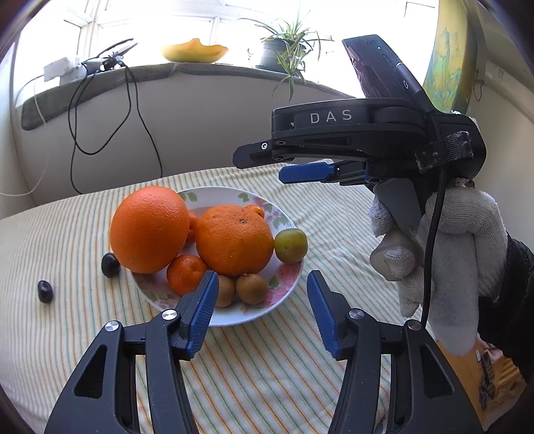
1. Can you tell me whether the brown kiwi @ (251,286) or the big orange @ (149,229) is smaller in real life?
brown kiwi
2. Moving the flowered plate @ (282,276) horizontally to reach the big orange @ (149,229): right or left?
left
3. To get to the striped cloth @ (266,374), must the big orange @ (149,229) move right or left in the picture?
right
